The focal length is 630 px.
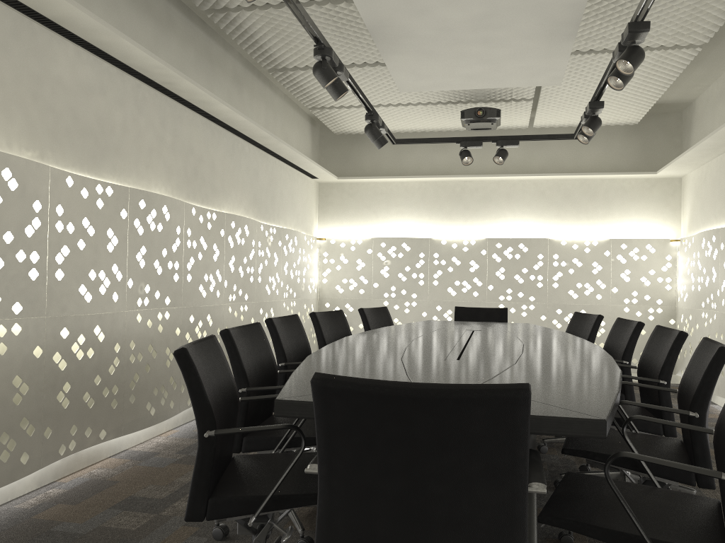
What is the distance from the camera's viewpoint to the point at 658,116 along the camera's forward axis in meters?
6.22

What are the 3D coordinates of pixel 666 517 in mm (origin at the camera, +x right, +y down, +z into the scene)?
(727, 588, 1501)

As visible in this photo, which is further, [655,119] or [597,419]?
[655,119]

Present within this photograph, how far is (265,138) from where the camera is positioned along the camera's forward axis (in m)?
4.80

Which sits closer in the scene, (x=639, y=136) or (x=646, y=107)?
(x=646, y=107)

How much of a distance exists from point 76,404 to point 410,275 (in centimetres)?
413

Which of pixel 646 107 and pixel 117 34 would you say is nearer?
pixel 117 34

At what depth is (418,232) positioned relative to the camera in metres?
6.70

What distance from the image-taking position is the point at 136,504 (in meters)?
2.58

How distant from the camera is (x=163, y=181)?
3740mm

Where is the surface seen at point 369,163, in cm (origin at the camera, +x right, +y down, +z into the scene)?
(7, -117, 683)

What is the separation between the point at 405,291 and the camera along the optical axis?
6.71 metres

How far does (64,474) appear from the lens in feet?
9.58

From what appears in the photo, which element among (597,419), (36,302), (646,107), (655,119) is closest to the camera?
(597,419)

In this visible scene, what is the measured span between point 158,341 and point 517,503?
2845 millimetres

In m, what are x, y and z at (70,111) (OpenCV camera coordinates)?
(-1.36, -0.75, 2.92)

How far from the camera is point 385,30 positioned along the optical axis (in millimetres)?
3026

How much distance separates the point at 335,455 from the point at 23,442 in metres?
1.92

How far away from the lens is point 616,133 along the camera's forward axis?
6.30 metres

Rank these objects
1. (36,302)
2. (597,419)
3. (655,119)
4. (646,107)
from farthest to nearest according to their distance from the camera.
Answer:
(655,119) → (646,107) → (36,302) → (597,419)

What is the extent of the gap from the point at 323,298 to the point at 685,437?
15.6 feet

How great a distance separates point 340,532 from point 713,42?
4.57 metres

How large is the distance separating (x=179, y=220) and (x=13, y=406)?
1.56 m
